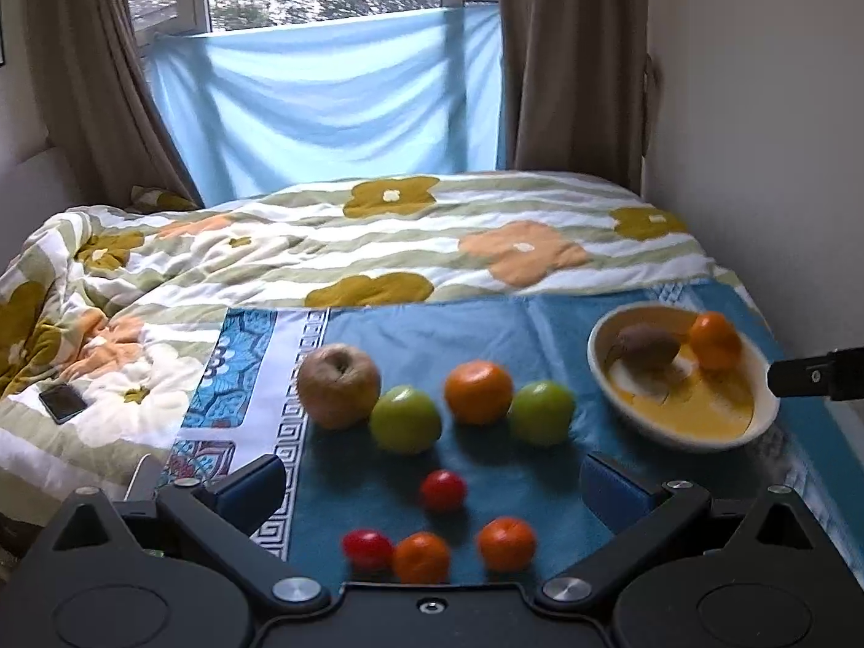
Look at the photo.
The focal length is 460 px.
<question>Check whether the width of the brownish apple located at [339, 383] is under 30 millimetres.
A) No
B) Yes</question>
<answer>A)</answer>
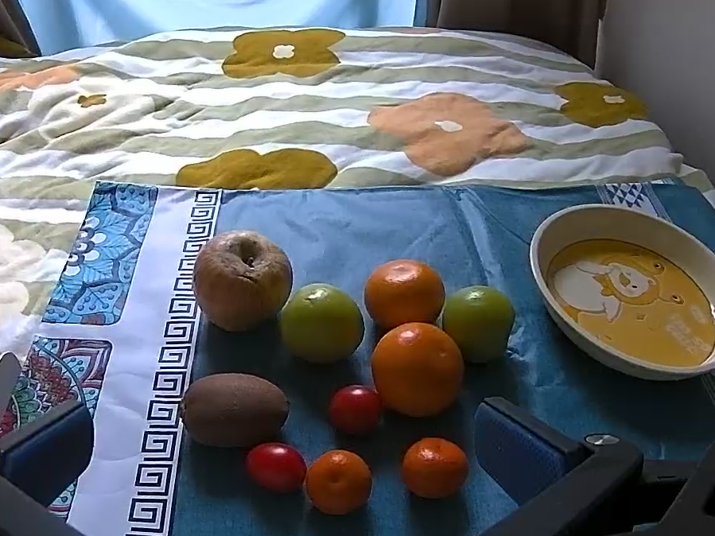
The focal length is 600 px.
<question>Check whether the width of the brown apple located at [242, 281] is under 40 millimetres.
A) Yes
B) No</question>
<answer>B)</answer>
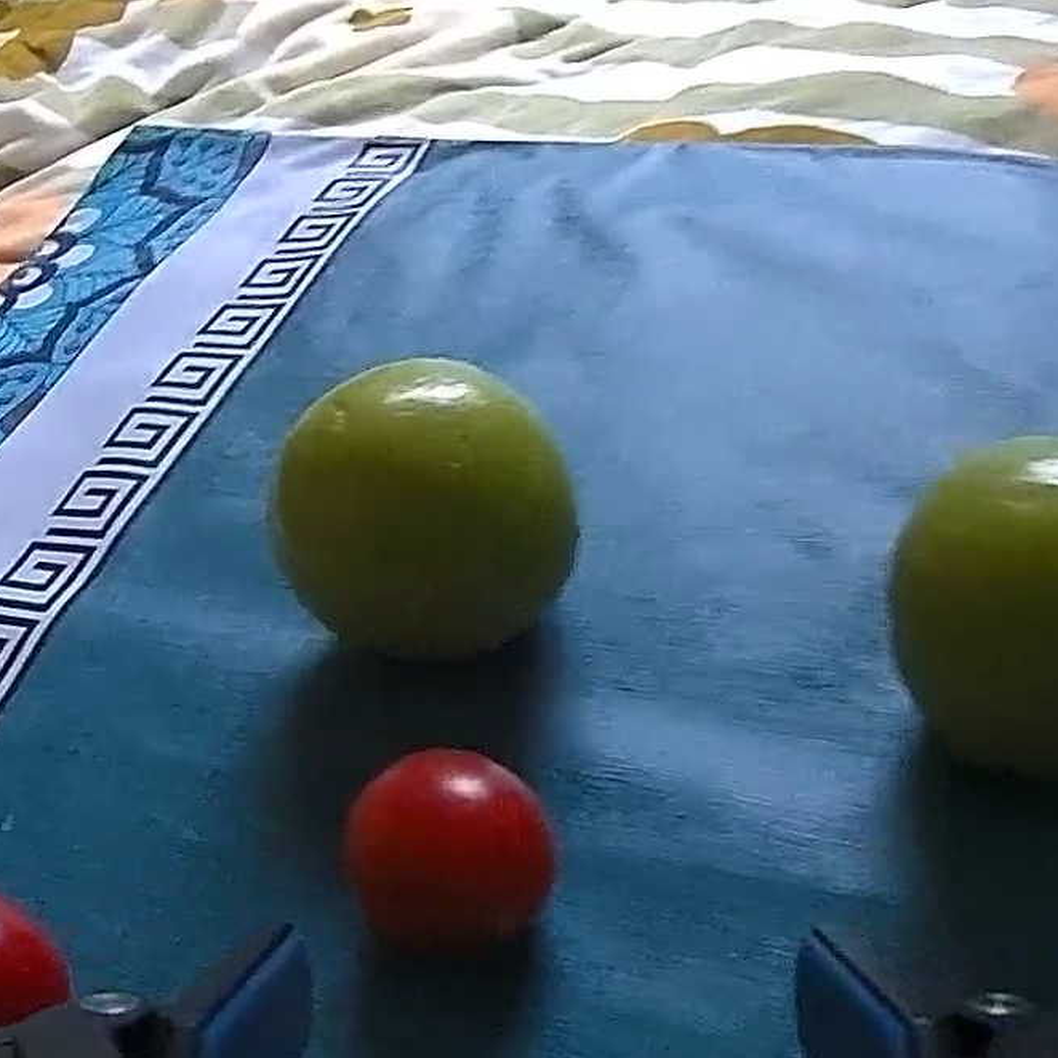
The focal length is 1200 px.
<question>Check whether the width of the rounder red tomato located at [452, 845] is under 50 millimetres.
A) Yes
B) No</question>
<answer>A)</answer>
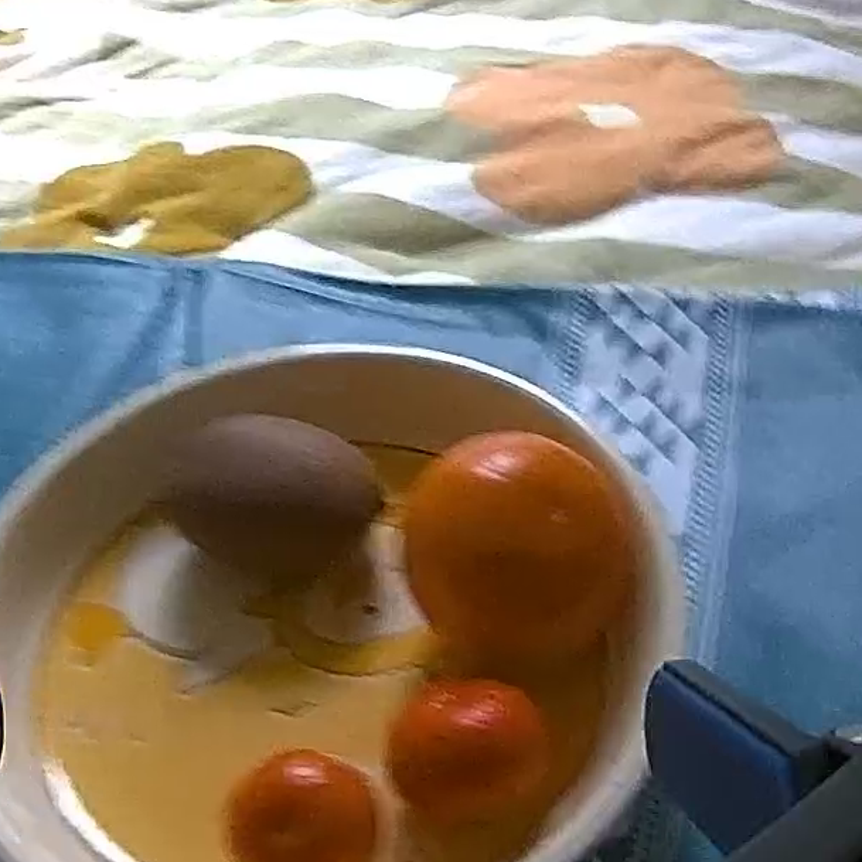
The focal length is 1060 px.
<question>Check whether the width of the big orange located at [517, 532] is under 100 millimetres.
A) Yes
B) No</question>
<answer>A)</answer>
